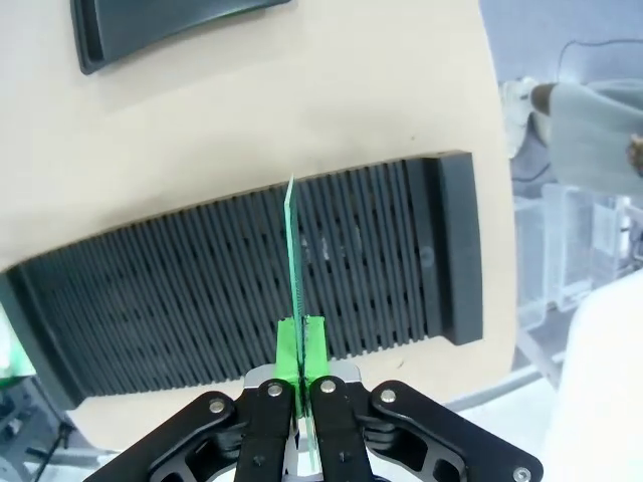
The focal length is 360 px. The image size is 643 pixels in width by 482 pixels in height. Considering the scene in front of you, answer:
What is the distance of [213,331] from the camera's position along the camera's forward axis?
32.8cm

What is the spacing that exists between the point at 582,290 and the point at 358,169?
1679 millimetres

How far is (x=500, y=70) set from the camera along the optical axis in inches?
41.48

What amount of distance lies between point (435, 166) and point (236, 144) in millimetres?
167

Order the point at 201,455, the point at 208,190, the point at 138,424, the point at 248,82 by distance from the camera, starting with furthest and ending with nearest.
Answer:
1. the point at 138,424
2. the point at 208,190
3. the point at 248,82
4. the point at 201,455

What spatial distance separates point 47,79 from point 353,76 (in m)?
0.300

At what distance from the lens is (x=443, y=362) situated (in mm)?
386

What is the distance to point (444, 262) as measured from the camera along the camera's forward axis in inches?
12.05

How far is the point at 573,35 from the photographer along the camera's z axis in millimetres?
1019

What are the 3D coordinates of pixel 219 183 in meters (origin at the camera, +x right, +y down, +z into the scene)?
(-0.090, -0.057, 0.306)

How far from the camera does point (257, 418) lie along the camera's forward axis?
8.9 cm

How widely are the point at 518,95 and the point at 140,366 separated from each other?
4.289ft

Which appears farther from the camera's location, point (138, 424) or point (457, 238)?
point (138, 424)

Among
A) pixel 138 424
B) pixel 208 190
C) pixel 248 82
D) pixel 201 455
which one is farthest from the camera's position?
pixel 138 424

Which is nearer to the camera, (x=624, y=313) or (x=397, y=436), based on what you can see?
(x=397, y=436)

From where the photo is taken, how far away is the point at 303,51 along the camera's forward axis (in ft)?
0.906

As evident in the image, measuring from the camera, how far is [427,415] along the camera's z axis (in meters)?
0.088

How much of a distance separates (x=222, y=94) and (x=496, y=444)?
0.303m

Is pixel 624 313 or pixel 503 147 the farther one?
pixel 624 313

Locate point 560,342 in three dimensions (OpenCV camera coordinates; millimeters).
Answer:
(1185, 473, 1503)

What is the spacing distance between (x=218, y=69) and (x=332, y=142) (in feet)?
0.385

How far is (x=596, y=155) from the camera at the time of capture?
0.746 meters

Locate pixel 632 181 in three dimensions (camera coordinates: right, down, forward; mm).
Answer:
(755, -163, 643)
